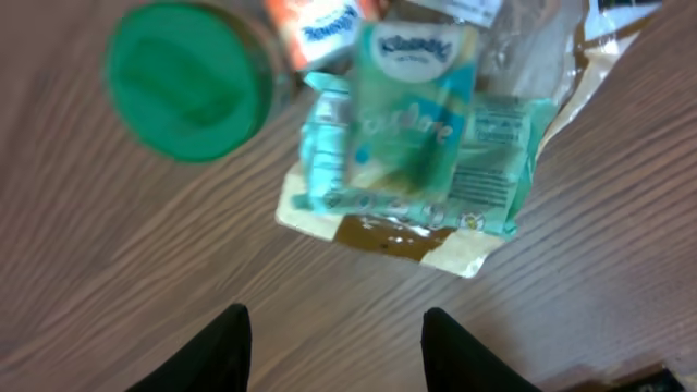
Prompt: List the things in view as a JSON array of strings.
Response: ["green-lidded jar", "orange-and-white packet", "teal Kleenex pack", "light teal packet", "brown and cream packet", "wood-grain tabletop", "black gripper fingers", "black object at the bottom right edge"]

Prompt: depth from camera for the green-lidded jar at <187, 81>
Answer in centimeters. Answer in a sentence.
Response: Relative to the camera, the green-lidded jar at <187, 81> sits at a depth of 14.5 cm.

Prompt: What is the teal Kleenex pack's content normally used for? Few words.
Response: Wiping or blowing noses

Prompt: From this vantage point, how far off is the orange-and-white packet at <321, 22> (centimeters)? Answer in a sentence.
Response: The orange-and-white packet at <321, 22> is at a depth of 17.8 cm.

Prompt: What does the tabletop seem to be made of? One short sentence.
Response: It seems to be made of wood or a wood-look material.

